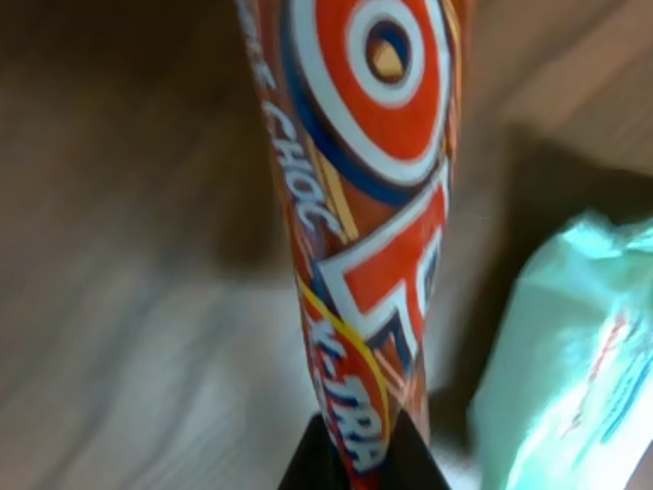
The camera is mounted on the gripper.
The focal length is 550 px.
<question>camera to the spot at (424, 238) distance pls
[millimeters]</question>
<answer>64</answer>
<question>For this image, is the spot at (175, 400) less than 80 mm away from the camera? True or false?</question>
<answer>false</answer>
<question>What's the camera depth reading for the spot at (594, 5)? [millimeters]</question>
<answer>153</answer>
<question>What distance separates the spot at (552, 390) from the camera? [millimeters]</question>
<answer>173</answer>
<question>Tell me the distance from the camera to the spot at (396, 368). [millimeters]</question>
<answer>65</answer>
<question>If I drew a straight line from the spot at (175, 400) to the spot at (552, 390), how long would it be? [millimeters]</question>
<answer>118</answer>
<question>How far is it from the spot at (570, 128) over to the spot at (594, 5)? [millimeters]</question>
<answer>34</answer>
